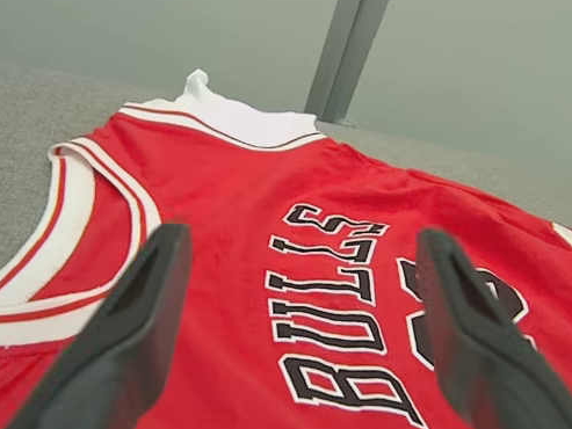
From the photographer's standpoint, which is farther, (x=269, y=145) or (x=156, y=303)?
(x=269, y=145)

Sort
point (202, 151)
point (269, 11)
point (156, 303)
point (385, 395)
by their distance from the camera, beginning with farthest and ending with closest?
point (269, 11) > point (202, 151) > point (385, 395) > point (156, 303)

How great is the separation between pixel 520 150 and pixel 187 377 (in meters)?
0.78

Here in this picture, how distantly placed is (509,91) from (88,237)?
2.310 feet

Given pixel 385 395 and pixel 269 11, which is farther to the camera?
pixel 269 11

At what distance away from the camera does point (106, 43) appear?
67.6 centimetres

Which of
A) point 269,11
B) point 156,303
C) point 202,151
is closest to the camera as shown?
point 156,303

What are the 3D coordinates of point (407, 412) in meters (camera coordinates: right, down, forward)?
(0.052, 0.084, 0.240)

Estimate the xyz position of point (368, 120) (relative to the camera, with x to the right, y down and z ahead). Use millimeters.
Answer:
(117, -134, 804)

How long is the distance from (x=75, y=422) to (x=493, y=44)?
0.80m

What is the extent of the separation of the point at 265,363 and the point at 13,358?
0.10 metres

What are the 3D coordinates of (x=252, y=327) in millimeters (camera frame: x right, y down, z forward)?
(-15, 51, 252)

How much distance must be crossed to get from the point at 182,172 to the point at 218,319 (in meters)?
0.11

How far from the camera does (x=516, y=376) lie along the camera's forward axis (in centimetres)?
7.6

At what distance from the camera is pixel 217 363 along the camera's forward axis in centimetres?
22.7

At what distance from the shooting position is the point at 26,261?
0.25 metres

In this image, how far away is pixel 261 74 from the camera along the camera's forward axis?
2.411ft

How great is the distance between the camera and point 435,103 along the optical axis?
0.80 metres

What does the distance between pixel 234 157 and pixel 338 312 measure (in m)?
0.14

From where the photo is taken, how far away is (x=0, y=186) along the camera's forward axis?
29.0 centimetres

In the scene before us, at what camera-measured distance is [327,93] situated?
77.4cm

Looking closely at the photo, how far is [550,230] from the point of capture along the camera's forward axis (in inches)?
15.07

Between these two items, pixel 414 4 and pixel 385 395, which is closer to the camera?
pixel 385 395
